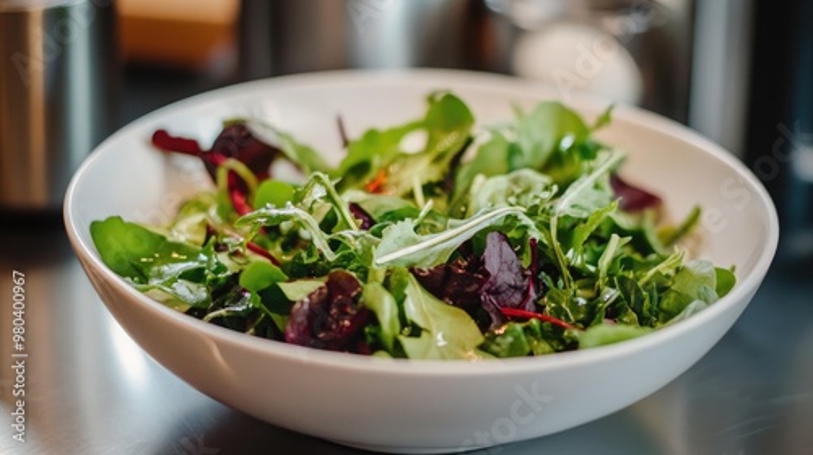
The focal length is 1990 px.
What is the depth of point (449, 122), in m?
0.827
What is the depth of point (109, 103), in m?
0.902
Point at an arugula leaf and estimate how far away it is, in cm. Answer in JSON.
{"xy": [431, 244], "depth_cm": 69.5}
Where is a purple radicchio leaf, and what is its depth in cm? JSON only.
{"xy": [506, 280], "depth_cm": 69.2}
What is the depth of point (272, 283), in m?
0.690
